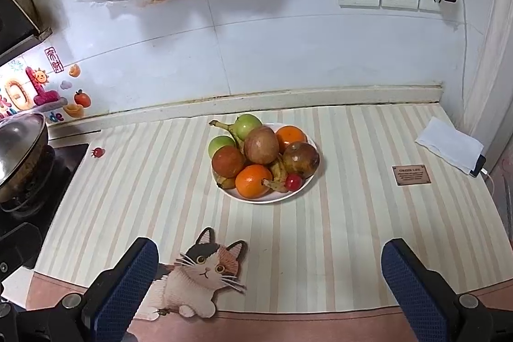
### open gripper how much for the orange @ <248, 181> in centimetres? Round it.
Around 6 cm, I'd say.

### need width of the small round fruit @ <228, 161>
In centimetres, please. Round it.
Maybe 5 cm.

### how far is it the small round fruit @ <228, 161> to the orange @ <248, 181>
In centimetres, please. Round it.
Around 5 cm.

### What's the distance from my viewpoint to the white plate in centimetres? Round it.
The camera is 50 cm from the white plate.

